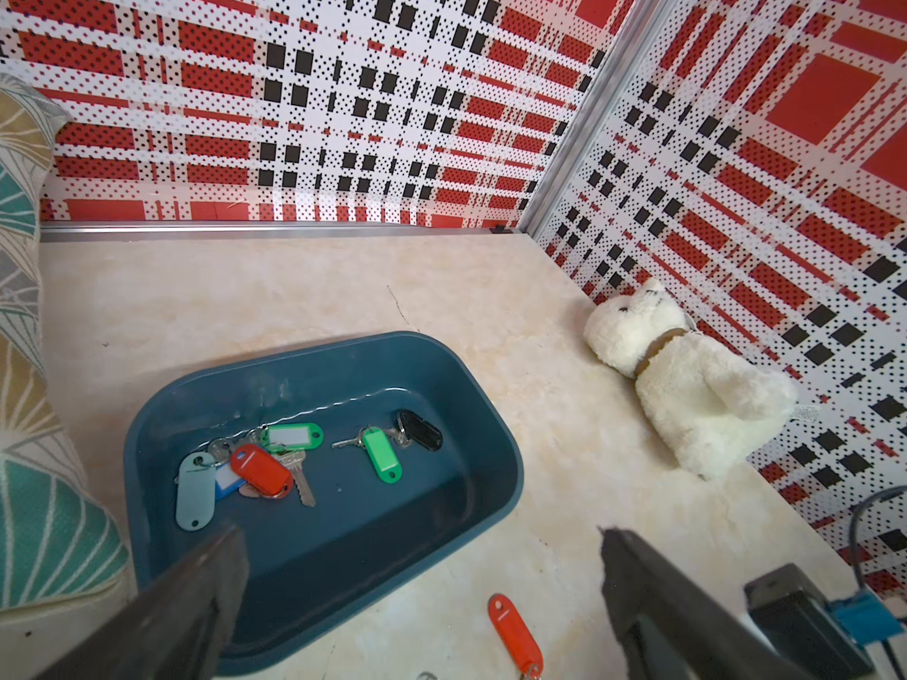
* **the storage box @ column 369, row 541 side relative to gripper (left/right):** Left.
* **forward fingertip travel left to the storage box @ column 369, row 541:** 5in.
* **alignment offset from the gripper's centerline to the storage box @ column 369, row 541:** 1in to the left and 7in down.
